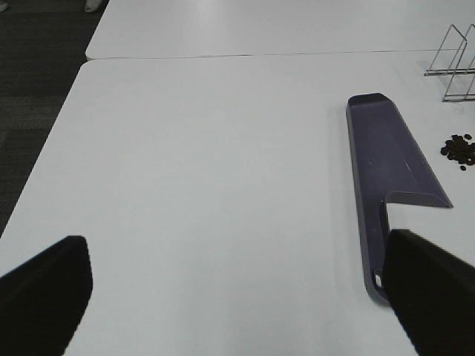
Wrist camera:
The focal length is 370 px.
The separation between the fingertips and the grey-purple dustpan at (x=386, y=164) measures 428 millimeters.
